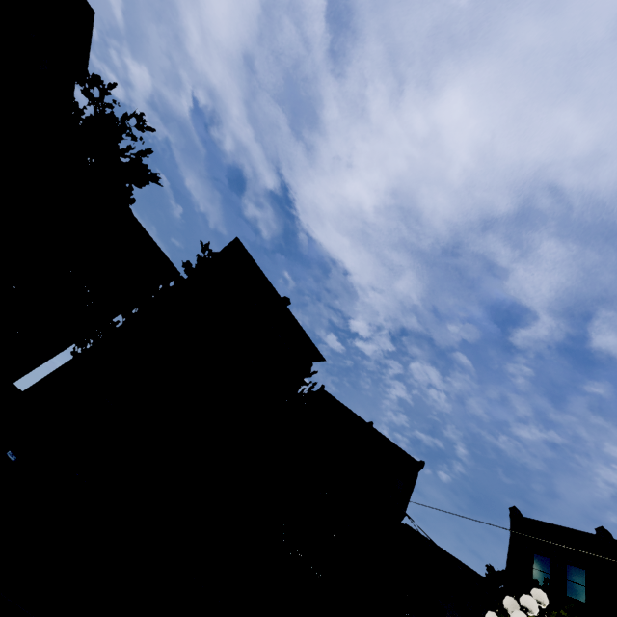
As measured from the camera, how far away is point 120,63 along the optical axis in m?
77.2

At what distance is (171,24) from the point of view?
79.7 meters

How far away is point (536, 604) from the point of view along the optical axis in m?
4.93

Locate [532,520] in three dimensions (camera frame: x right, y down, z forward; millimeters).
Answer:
(16325, 15412, 22469)

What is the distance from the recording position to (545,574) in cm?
2036

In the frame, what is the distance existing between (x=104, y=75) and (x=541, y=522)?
11277 cm

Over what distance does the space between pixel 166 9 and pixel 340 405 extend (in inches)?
4186

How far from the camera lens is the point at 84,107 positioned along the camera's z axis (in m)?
12.3

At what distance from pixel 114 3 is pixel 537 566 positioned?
121 meters

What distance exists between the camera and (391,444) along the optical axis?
25.2 m

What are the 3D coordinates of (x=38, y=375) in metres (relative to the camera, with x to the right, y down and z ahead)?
(-60.26, 14.93, 68.75)

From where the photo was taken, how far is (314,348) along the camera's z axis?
2486cm

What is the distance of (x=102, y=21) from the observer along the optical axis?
241ft

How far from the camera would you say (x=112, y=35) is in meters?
75.2

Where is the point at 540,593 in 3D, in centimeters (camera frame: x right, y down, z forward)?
(393, 483, 523)

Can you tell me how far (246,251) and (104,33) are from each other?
303ft
